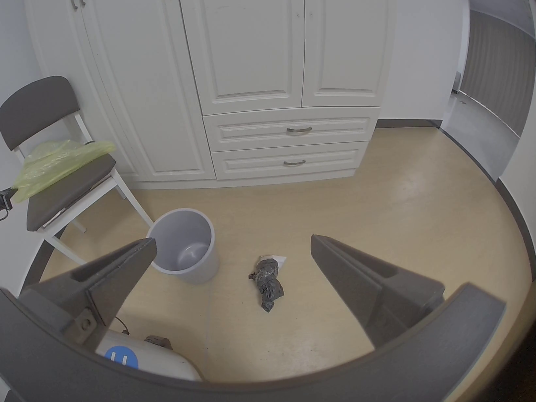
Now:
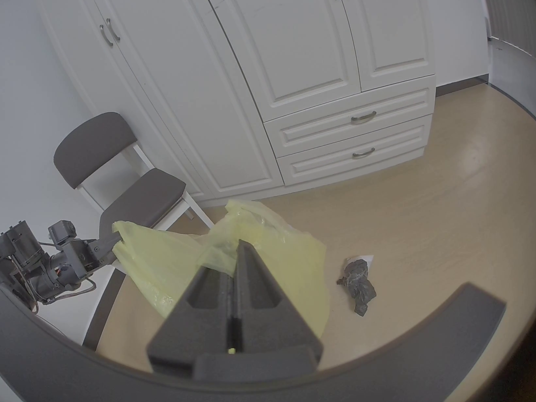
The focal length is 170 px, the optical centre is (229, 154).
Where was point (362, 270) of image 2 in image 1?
[271, 269]
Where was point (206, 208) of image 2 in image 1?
[138, 189]
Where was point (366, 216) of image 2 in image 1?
[286, 220]
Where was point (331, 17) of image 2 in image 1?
[289, 32]
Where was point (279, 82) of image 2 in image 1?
[224, 81]
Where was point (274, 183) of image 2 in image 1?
[207, 175]
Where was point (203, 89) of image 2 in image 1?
[151, 72]
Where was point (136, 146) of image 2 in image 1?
[77, 115]
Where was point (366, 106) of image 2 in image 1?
[303, 121]
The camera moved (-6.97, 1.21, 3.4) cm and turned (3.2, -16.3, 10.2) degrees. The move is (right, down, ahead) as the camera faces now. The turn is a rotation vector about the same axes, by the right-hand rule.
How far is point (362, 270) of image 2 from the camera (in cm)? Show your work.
Match in image 1: (271, 269)
Lens distortion: too large to triangulate
Depth ≈ 38.6 cm
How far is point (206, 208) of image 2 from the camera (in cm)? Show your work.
Match in image 1: (138, 189)
Lens distortion: too large to triangulate
Depth ≈ 105.6 cm
